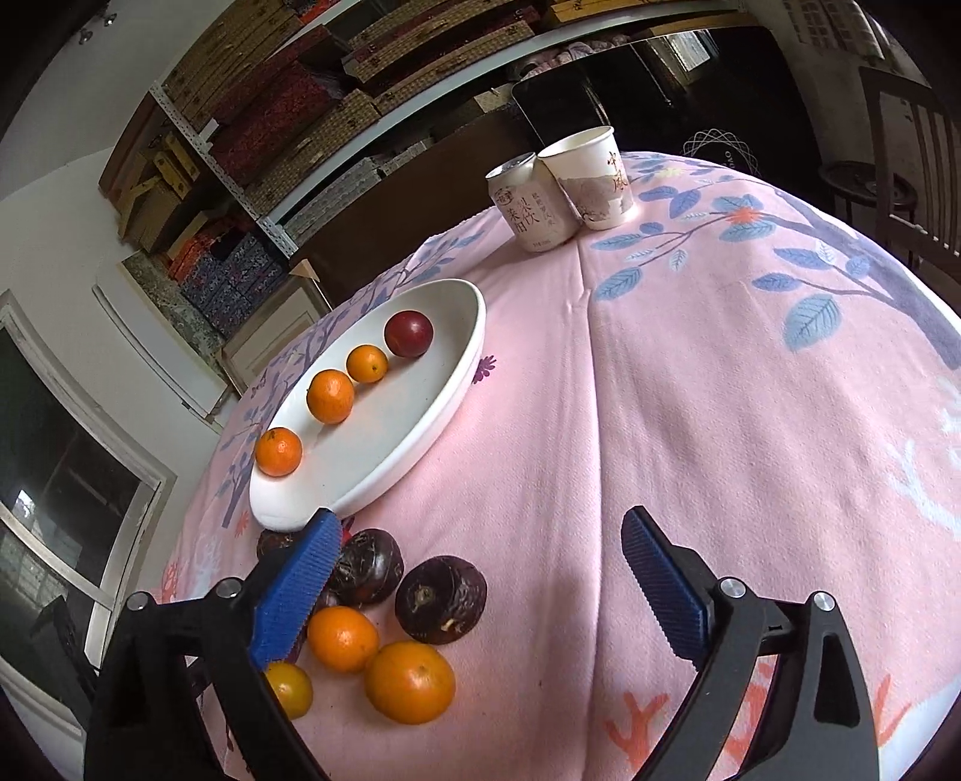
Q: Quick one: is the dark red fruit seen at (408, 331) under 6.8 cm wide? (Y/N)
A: Y
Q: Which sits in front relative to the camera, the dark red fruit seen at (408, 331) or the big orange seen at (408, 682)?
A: The big orange
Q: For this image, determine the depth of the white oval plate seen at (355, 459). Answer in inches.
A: Approx. 10.2 in
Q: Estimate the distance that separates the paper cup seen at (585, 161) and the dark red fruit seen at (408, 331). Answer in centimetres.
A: Approx. 20.3 cm
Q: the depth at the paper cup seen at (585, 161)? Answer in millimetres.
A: Approx. 240 mm
